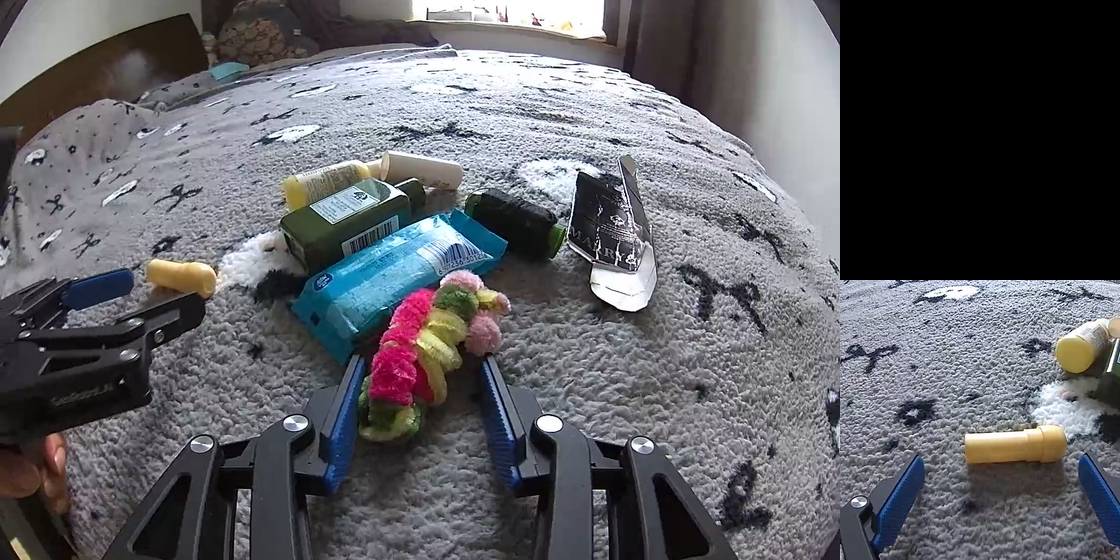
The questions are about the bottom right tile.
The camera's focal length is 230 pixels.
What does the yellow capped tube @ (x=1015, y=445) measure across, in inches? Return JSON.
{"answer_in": 0.7}

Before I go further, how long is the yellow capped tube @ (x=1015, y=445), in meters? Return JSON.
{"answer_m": 0.055}

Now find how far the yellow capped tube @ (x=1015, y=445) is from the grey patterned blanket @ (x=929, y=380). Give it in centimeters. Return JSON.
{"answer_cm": 9.2}

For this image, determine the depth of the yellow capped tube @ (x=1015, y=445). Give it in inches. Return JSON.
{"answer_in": 4.6}

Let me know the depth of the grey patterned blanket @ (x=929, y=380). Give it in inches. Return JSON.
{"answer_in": 6.7}

